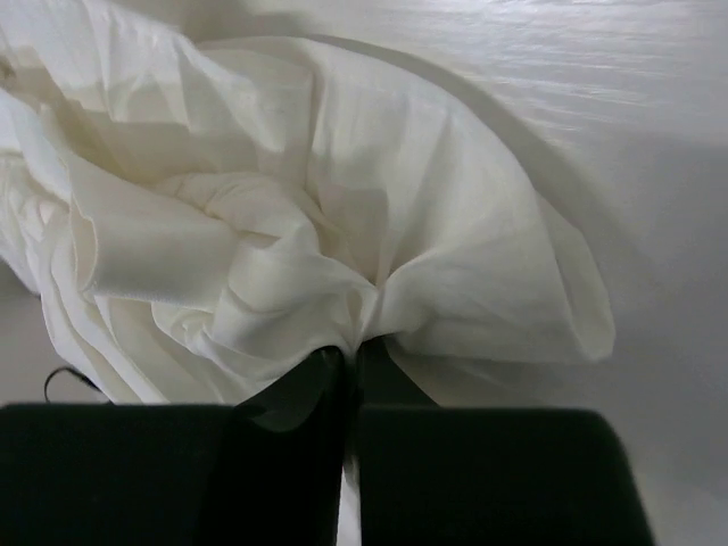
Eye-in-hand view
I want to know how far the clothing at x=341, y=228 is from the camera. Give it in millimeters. Approximately 125 millimeters.
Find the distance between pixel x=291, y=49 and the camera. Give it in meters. Approximately 0.113 meters.
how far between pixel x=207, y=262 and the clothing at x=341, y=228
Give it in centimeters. Approximately 4.3 centimeters.
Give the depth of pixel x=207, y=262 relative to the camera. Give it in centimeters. Approximately 13.4 centimeters.
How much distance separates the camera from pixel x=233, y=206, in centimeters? Approximately 13.2 centimeters.
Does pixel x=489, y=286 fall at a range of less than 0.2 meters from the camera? Yes.
